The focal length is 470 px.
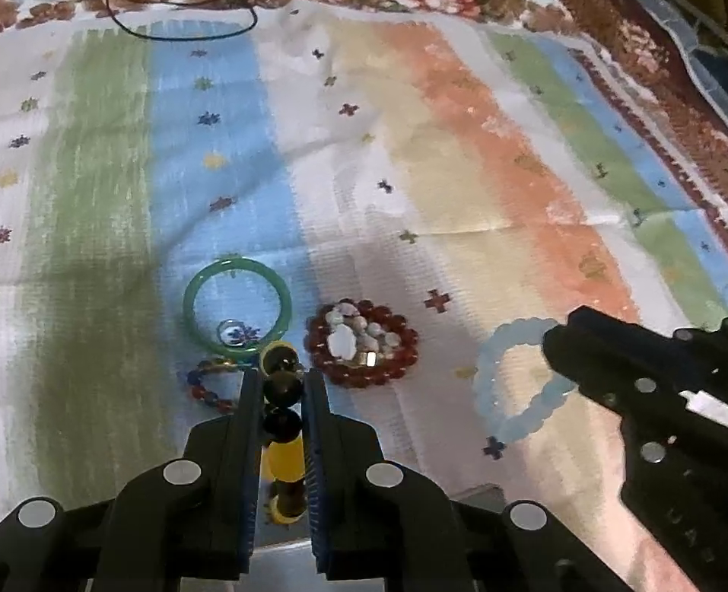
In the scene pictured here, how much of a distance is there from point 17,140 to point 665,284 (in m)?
0.685

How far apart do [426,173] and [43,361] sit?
1.165 ft

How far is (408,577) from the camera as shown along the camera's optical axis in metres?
0.057

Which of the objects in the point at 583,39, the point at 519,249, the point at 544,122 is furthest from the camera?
the point at 583,39

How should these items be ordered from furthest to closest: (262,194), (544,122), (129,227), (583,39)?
1. (583,39)
2. (544,122)
3. (262,194)
4. (129,227)

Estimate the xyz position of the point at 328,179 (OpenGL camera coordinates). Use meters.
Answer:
(-0.029, 0.098, -0.387)

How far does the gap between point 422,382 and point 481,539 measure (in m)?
0.243

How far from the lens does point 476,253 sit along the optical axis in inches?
15.16

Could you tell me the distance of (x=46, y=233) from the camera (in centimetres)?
29.6

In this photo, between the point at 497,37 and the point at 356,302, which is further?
the point at 497,37

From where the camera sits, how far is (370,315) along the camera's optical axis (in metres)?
0.329

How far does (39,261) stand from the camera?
283 mm

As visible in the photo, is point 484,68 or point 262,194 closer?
point 262,194

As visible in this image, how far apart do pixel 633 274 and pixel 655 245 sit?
0.084 m

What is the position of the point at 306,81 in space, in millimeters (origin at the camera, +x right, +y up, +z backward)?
(-56, 232, -467)

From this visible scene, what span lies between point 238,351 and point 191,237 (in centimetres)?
9.9

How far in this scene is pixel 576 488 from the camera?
293 millimetres

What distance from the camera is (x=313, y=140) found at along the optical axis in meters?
0.416

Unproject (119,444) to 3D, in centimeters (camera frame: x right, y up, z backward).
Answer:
(-14.0, -9.1, -23.8)

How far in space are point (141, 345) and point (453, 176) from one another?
315 millimetres

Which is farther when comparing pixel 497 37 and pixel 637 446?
pixel 497 37

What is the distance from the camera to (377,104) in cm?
46.9

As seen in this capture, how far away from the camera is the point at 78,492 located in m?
0.213
